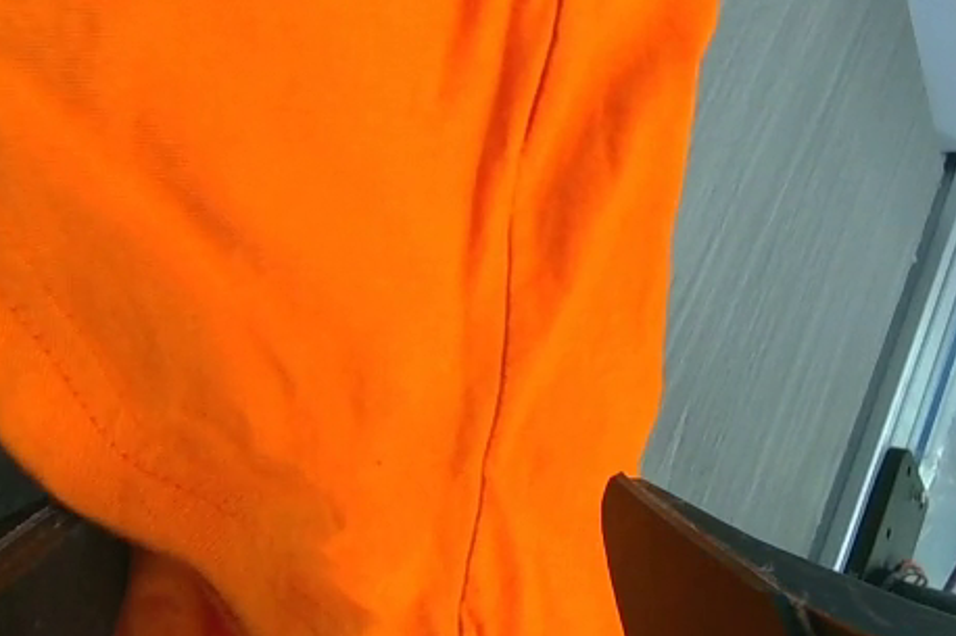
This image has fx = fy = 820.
jaw tip to the orange cloth at (264, 188) distance (cm) ... 6
